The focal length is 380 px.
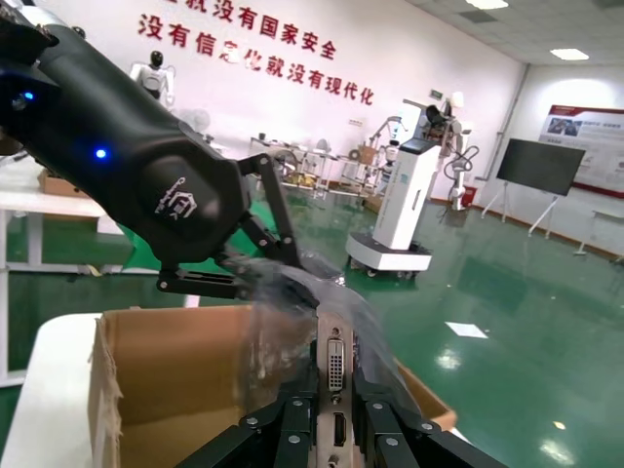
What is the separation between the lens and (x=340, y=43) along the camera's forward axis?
5799 mm

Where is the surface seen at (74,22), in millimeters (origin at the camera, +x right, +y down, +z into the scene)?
(-2894, -2582, 4562)

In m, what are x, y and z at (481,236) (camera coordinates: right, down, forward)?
(2.665, 0.000, 6.071)

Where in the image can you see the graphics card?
(336, 366)

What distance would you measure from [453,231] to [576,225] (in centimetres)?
241.6

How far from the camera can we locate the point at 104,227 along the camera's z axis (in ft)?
9.331

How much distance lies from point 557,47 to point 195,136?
25.958 feet

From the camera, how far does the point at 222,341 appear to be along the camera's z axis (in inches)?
19.34

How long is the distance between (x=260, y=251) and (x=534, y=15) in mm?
7010

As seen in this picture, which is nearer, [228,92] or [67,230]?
[67,230]

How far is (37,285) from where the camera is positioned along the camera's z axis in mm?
1980

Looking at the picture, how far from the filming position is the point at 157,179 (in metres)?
0.225

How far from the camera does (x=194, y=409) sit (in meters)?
0.505

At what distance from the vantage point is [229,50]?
5.253 m

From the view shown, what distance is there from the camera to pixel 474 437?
1.666 m

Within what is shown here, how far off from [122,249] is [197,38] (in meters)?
3.681

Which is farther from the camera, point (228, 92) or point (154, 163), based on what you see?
point (228, 92)

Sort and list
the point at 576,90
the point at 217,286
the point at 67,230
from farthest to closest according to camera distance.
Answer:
1. the point at 576,90
2. the point at 67,230
3. the point at 217,286
